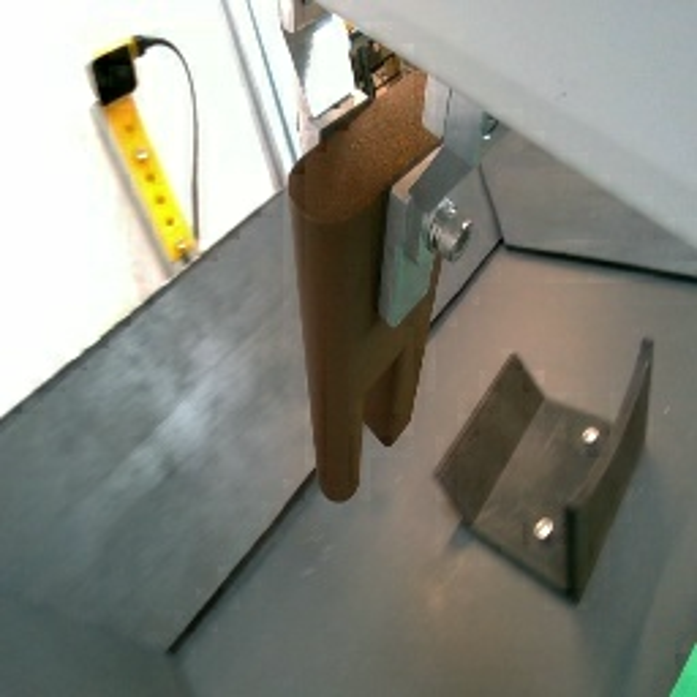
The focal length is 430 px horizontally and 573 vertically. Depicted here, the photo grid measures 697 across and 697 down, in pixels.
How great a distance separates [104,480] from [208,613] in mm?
123

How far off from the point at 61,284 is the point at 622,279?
60.0cm

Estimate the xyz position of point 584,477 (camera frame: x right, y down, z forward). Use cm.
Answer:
(18.1, 7.0, 31.4)

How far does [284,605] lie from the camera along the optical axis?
34.0cm

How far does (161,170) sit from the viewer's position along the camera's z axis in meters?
0.457

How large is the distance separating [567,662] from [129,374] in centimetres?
38.3

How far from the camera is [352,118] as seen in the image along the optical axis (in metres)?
0.131

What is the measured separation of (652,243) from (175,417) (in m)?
0.487

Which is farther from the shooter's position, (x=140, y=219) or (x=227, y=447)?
(x=140, y=219)

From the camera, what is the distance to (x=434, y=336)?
19.17 inches

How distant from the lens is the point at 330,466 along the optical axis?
0.208 meters

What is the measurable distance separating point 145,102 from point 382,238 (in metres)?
0.463

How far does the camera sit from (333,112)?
13.3 centimetres

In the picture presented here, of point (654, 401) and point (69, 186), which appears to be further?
point (69, 186)

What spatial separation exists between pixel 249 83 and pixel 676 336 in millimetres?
504

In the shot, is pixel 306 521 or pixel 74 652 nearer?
pixel 74 652

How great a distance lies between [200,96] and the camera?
0.511 metres

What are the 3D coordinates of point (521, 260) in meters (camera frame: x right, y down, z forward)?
(0.222, -0.084, 0.521)

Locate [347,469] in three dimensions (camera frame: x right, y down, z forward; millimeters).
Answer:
(3, 44, 210)

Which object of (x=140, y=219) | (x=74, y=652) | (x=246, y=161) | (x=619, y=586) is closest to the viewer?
(x=619, y=586)

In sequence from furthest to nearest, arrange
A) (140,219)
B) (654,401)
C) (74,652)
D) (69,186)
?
(140,219)
(69,186)
(654,401)
(74,652)

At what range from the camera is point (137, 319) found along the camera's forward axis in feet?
1.355

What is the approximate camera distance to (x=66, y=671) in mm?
289
